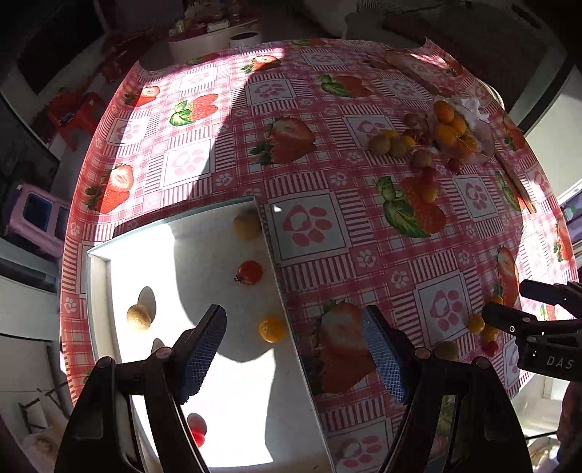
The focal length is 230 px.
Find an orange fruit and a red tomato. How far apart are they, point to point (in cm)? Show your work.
Orange fruit: pixel (443, 110), depth: about 22.9 cm
Red tomato: pixel (249, 273), depth: about 18.9 cm
Offset in the image plane: about 34.2 cm
Depth offset = 22.9 - 18.9 = 4.0 cm
Distance = sqrt(offset in the image plane^2 + depth offset^2) = sqrt(34.2^2 + 4.0^2) = 34.4 cm
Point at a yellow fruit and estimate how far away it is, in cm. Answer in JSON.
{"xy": [475, 324], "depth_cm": 17.4}
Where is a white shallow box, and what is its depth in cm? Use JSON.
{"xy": [253, 400], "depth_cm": 16.8}
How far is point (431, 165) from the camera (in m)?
0.251
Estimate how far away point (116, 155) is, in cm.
25.3
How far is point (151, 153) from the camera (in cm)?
26.1
